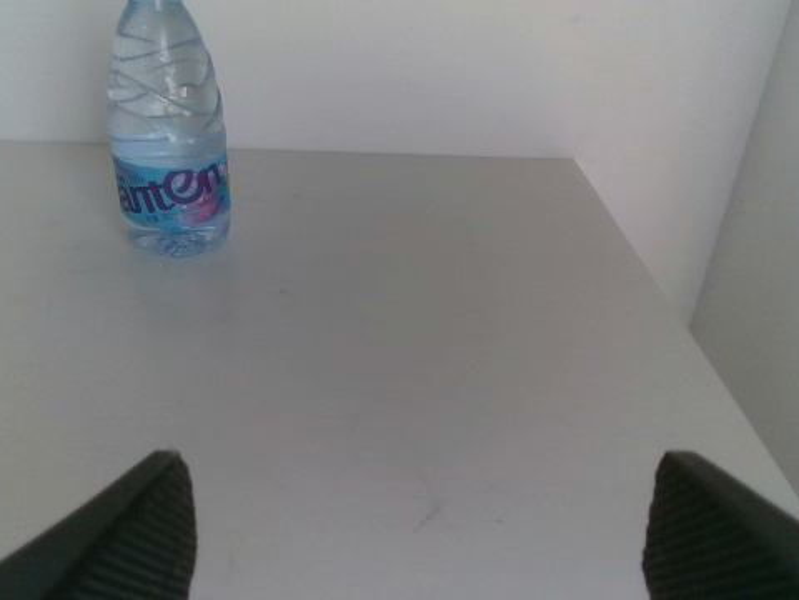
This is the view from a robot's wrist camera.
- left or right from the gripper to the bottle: left
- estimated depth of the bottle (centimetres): 42.7
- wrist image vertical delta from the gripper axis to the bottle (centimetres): 3.0 up
